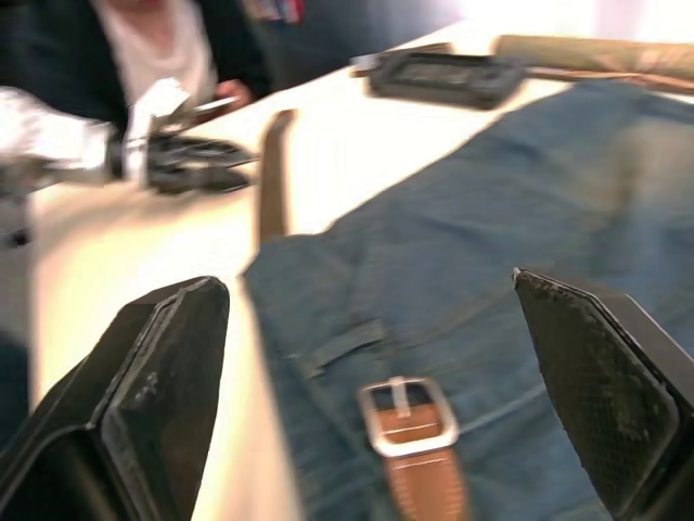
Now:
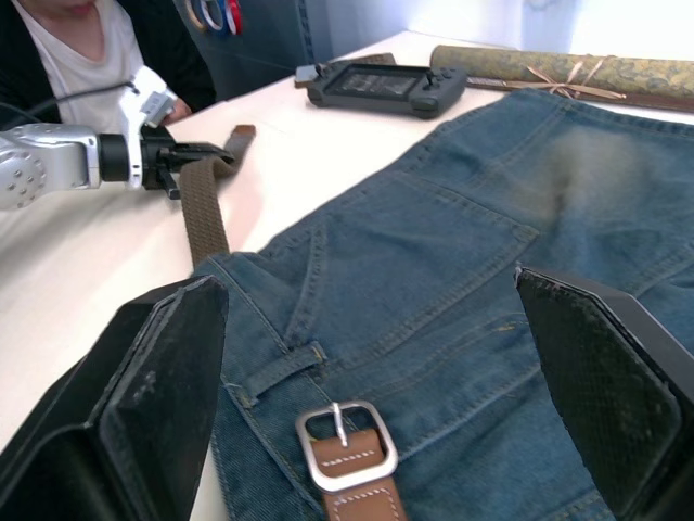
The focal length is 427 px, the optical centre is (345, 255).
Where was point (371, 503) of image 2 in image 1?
[430, 470]
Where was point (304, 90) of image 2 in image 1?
[361, 79]
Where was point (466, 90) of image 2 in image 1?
[528, 80]
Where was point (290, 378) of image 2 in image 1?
[351, 352]
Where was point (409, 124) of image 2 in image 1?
[469, 113]
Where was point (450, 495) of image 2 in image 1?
[505, 470]
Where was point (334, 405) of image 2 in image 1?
[395, 378]
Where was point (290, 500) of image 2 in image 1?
[351, 463]
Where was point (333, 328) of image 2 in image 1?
[392, 308]
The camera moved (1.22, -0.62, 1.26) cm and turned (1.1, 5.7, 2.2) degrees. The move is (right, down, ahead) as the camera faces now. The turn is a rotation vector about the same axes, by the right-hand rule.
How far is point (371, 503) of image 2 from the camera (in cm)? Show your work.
Same point in image 1: (430, 470)
Lens distortion: small
Without the rotation = (430, 470) rotated by (-1.1, -5.7, -2.2) degrees = (395, 474)
Shift in y = 474 - 503 = -29 px
Pixels from centre = 474 - 255 = 219 px
Depth = (focal length · move down - pixels from centre · move ahead) / shift = (427 · (-0.62) - 219 · 1.26) / (-29) = (-264.74 - 275.94) / (-29) = -540.68 / (-29) = 18.6 cm
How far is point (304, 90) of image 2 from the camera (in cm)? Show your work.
Same point in image 1: (361, 79)
Lens distortion: small
Without the rotation = (361, 79) rotated by (-1.1, -5.7, -2.2) degrees = (312, 89)
Shift in x = 312 - 304 = 8 px, too small to triangulate
Depth ≈ 64.2 cm
